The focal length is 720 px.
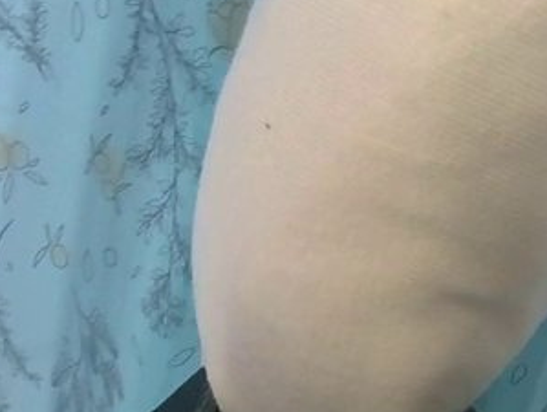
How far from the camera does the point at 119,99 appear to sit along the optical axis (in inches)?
9.18

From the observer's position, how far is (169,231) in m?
0.232

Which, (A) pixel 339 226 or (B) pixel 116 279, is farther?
(B) pixel 116 279

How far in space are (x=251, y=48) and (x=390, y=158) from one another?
27mm

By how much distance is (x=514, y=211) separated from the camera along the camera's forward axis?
0.094 meters

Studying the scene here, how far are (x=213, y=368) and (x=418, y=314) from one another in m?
0.034

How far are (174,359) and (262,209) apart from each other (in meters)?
0.155

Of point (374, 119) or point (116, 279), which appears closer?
point (374, 119)

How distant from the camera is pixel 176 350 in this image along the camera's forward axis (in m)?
0.240

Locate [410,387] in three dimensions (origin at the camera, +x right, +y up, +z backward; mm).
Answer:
(19, -25, -97)

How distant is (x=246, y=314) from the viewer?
100mm

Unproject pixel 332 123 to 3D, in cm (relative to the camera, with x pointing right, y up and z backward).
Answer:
(0.8, 1.0, -9.2)

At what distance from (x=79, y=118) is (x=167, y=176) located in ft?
0.123

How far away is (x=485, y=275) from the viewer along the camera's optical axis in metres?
0.096

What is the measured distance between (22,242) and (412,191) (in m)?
0.205

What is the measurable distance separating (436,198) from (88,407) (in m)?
0.208

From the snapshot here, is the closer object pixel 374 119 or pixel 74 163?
pixel 374 119

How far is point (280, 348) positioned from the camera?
9.8 centimetres

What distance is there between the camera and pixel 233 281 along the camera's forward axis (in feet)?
0.335

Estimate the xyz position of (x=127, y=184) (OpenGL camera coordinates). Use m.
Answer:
(-0.047, 0.007, -0.237)

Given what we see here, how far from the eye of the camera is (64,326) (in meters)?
0.262
